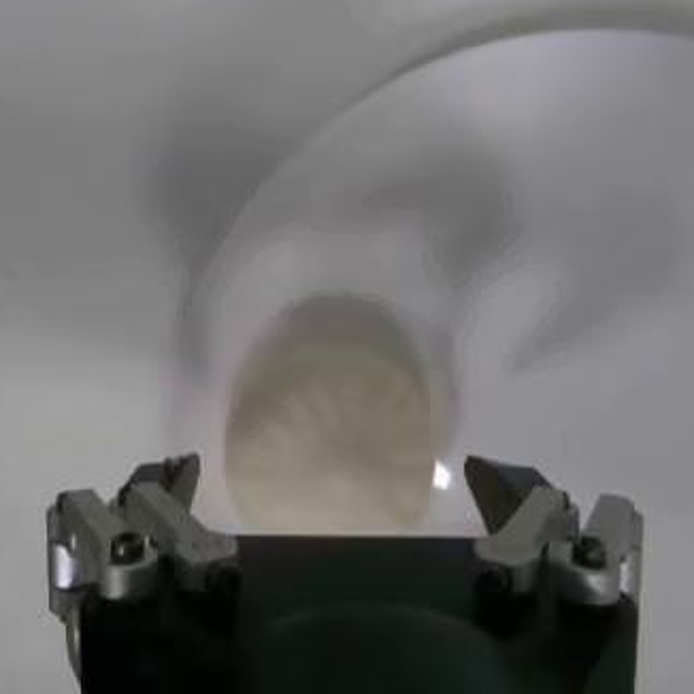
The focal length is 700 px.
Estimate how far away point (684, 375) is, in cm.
27.6
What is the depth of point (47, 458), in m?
0.29
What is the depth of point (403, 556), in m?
0.16
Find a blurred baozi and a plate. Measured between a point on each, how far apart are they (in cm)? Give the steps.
Blurred baozi: at (331, 401), depth ~ 27.0 cm
Plate: at (680, 292), depth ~ 27.2 cm
Offset in the image plane ~ 14.4 cm
Depth offset = 27.2 - 27.0 = 0.2 cm
Total distance = sqrt(offset in the image plane**2 + depth offset**2) = sqrt(14.4**2 + 0.2**2) = 14.4 cm
